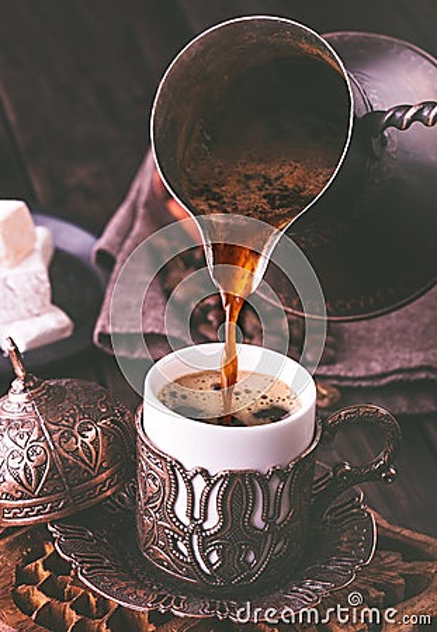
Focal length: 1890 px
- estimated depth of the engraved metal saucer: 67.7 centimeters
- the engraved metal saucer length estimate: 11.3 centimeters
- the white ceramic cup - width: 6.0 centimeters
